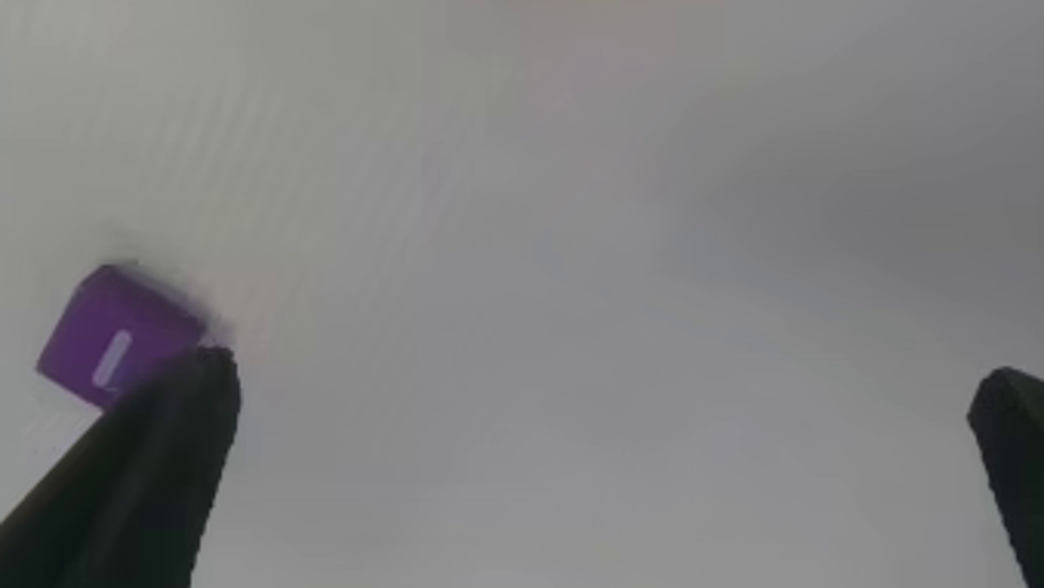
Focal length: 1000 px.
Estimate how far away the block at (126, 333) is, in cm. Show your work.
Actual size ≈ 3.3 cm
Edges: (88, 398), (154, 287)
Apparent size = sqrt((154 - 88)^2 + (398 - 287)^2) = 129 px
Depth = focal length * actual size / apparent size = 1000 * 3.3 / 129 = 25.6 cm
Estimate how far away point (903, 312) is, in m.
0.245
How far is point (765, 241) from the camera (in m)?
0.238
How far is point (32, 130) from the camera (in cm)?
23.2
